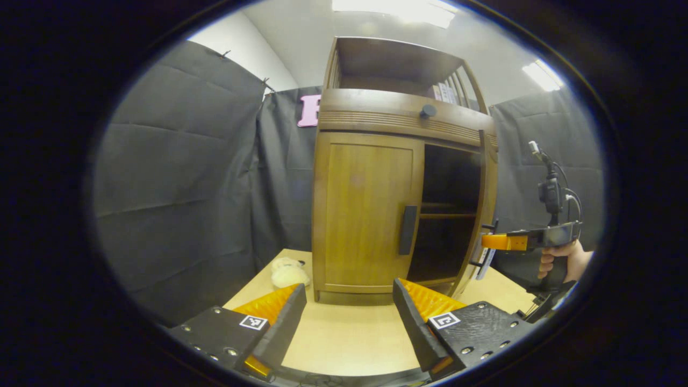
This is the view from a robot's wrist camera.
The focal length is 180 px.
Work out how far the shelf at pixel (449, 215) is from the camera's viewpoint. A rough figure will do. Reply in plain English.
The range from the camera to the shelf at pixel (449, 215) is 36 centimetres.
Tell me the distance from the camera to the spot at (383, 250). A rough figure will do. Reply in plain English.
The z-distance from the camera to the spot at (383, 250) is 36 centimetres.
Say which is more distant from the camera: the spot at (258, 211) or the spot at (365, 95). Reply in plain English.
When the spot at (258, 211) and the spot at (365, 95) are compared by camera distance, the farther is the spot at (258, 211).
distance from the spot at (366, 177) to the spot at (368, 224)? A rough figure will do. Reply in plain English.
Measured in 3D, the distance from the spot at (366, 177) to the spot at (368, 224) is 11 centimetres.
Where along the depth axis is the spot at (368, 224), counting from the camera? A rough figure will do. Reply in plain English.
The camera sees the spot at (368, 224) at a depth of 36 centimetres.
